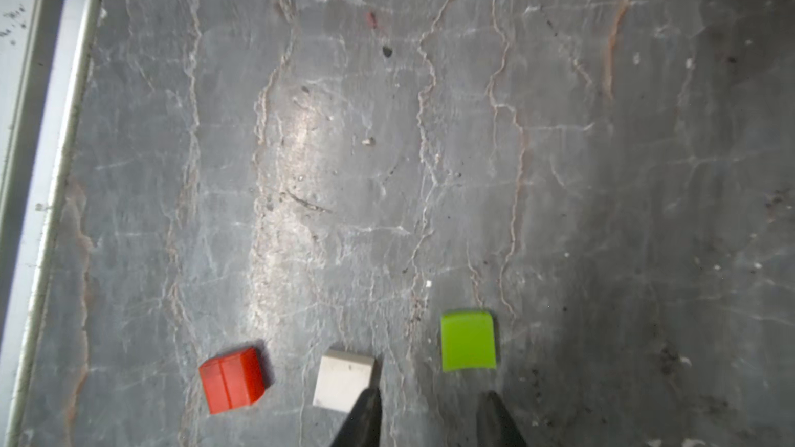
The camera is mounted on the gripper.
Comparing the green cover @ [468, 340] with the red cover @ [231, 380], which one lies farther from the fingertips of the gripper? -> the red cover
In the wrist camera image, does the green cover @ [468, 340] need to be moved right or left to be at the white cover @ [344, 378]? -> left
